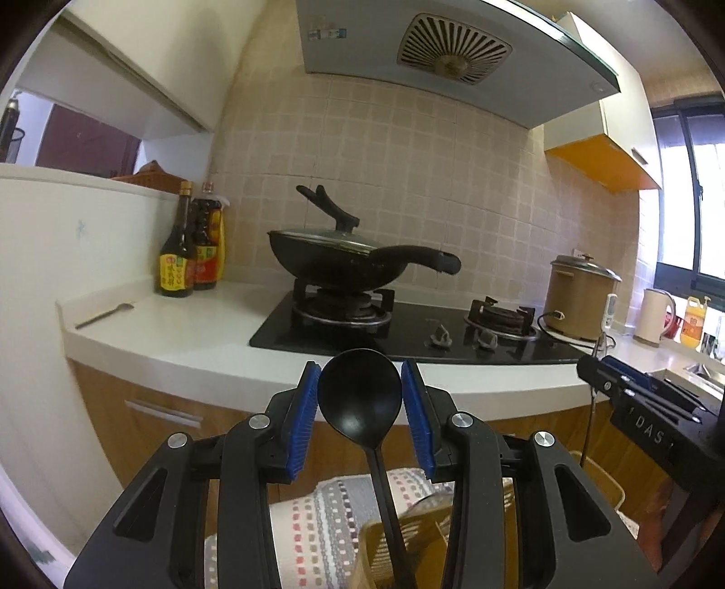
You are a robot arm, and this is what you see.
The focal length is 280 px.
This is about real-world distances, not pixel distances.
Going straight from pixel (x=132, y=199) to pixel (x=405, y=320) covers 676 millimetres.
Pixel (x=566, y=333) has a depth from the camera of 696 millimetres.
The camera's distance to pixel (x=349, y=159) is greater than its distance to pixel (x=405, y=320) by 182 millimetres.
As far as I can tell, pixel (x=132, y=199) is 417 millimetres from the camera.
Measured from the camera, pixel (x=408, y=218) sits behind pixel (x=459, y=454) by 799 millimetres.
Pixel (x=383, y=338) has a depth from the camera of 489 millimetres.
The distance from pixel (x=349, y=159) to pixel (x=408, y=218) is 271 millimetres.
